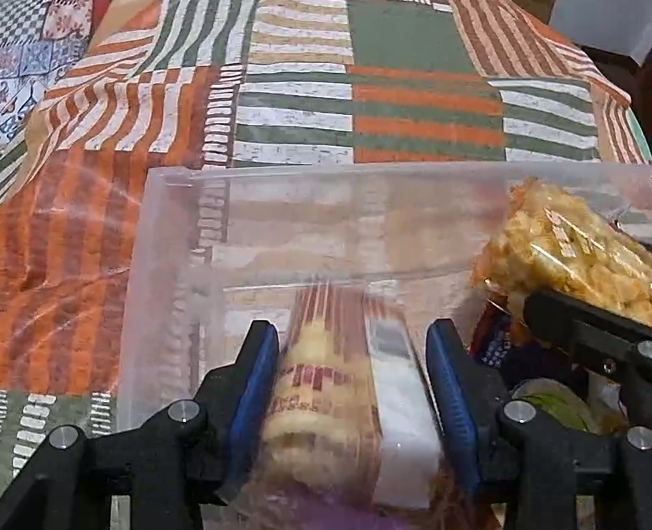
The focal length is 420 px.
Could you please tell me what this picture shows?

A black gripper with blue pads is positioned around a packaged snack in a clear plastic bin, which sits on a colourful striped and patchwork-style cloth.

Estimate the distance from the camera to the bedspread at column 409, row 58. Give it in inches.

Approximately 12.5 inches.

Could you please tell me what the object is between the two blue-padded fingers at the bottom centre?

A packaged snack in a clear wrapper

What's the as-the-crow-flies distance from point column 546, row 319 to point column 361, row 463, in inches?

Approximately 3.1 inches.

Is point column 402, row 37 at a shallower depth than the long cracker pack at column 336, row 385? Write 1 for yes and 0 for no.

0

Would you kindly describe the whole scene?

A translucent plastic bin holding several packaged food items rests on a cloth patterned with orange, green, white and brown stripes. Black gripper fingers reach in from the bottom of the view, with a wrapped snack between the blue-padded pair. A clear bag of golden, crunchy-looking pieces is at the right side of the bin.

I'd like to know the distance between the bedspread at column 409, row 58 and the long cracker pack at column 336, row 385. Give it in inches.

Approximately 12.1 inches.

